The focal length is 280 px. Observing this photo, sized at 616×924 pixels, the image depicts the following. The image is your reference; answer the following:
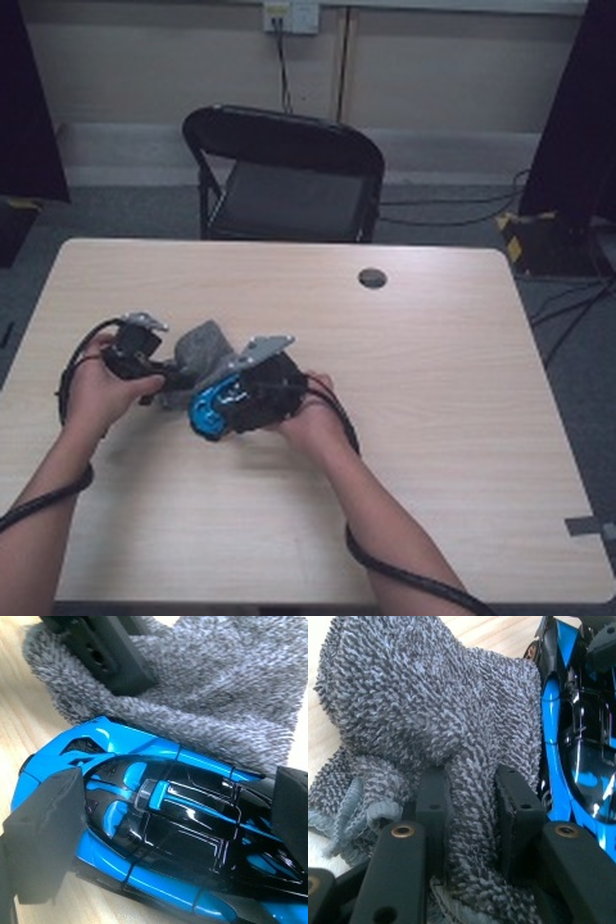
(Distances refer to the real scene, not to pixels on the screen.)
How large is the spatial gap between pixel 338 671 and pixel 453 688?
0.111ft

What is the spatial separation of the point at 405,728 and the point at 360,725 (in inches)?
0.52

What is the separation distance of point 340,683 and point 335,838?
0.156 feet

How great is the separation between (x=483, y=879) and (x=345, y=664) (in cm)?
7.0

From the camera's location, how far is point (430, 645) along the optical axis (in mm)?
87

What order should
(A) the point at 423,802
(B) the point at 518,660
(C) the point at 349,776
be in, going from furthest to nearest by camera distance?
(B) the point at 518,660, (C) the point at 349,776, (A) the point at 423,802

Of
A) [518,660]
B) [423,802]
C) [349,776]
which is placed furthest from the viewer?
[518,660]

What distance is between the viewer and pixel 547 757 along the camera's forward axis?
12.3cm

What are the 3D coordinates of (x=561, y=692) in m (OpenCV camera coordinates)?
(0.047, -0.037, 0.136)

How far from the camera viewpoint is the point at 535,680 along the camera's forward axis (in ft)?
0.413

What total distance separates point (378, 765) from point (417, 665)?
32mm

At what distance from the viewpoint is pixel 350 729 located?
78mm

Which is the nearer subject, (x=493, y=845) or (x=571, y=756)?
(x=493, y=845)

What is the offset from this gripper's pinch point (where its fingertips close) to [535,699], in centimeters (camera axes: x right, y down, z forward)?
(2.9, -3.7, 0.2)

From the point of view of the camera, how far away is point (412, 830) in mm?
64

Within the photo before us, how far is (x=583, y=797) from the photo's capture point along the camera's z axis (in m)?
0.120

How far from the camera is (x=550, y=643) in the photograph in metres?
0.146

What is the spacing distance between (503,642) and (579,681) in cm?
6.4

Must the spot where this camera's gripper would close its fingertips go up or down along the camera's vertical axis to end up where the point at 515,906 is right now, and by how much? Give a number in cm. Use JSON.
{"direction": "down", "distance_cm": 2.8}

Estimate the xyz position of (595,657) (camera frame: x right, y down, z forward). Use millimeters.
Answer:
(61, -52, 132)

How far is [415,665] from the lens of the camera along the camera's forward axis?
8.2cm

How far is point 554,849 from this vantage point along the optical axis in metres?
0.062

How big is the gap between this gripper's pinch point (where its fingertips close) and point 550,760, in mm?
39

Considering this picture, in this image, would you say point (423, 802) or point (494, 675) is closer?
point (423, 802)

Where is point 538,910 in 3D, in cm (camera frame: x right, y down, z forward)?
(1.9, 3.6, 7.2)

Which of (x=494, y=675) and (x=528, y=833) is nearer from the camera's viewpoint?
(x=528, y=833)

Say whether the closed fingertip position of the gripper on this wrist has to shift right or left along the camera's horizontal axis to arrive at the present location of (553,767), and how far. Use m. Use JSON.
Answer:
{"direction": "right", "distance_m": 0.038}
